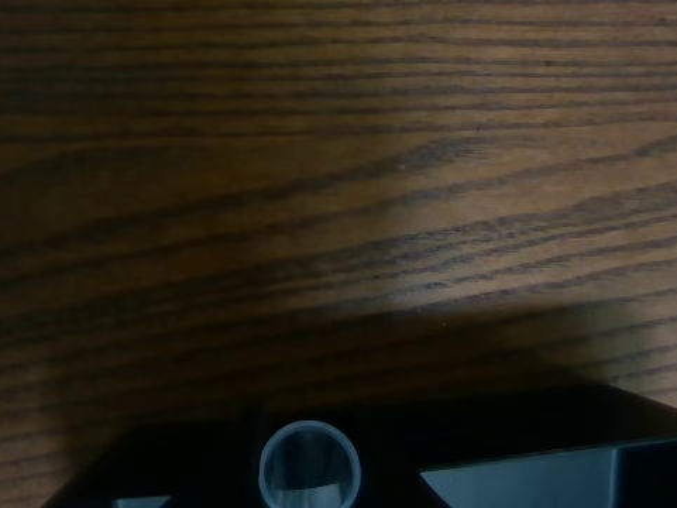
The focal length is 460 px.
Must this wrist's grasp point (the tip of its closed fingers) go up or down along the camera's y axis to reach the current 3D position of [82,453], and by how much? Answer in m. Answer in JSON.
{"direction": "down", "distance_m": 0.025}

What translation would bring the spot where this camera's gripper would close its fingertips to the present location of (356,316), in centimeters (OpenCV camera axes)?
(1.2, -1.7, 4.3)

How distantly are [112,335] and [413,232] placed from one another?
9.4 centimetres

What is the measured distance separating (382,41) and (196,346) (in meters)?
0.10

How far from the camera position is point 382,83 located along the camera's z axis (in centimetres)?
13.4

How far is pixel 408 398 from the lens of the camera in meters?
0.14

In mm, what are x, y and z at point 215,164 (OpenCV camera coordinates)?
(-35, -25, 127)

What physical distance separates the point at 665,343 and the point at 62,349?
0.19 meters

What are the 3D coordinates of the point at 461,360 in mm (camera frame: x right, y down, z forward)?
(39, 34, 147)

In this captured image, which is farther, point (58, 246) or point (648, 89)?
point (648, 89)

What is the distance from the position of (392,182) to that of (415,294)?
35 mm

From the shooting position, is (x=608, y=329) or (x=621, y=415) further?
(x=608, y=329)

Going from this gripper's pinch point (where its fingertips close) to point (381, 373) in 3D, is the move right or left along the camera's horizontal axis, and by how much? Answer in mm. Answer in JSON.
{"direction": "right", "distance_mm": 20}

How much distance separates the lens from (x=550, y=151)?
0.477 ft

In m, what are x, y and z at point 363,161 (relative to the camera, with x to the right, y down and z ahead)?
(0.007, -0.027, 0.135)

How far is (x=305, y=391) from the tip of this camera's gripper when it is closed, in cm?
4.4

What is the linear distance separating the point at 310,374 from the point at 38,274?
84 mm

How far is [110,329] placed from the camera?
5.03 inches

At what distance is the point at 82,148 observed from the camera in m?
0.12

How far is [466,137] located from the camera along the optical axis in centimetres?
14.0

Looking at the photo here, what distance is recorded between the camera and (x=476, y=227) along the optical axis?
0.14m

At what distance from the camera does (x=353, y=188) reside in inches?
5.31

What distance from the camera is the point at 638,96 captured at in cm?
14.8

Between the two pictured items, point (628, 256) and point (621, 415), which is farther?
point (628, 256)

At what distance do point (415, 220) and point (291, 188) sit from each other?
1.52 inches
